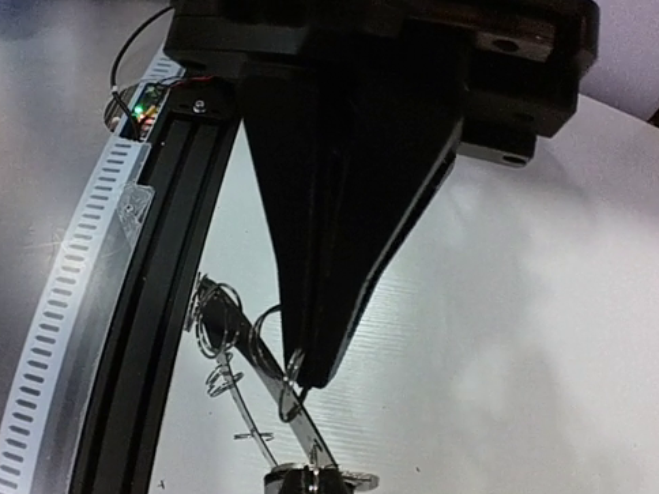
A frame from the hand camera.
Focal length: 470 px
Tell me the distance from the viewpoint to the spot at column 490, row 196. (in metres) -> about 0.493 m
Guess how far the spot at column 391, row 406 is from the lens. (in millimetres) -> about 356 mm
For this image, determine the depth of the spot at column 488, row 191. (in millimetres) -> about 497 mm
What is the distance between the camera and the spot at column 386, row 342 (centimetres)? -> about 38.3 cm
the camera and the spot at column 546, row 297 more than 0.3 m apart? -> yes
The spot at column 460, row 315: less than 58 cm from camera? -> yes
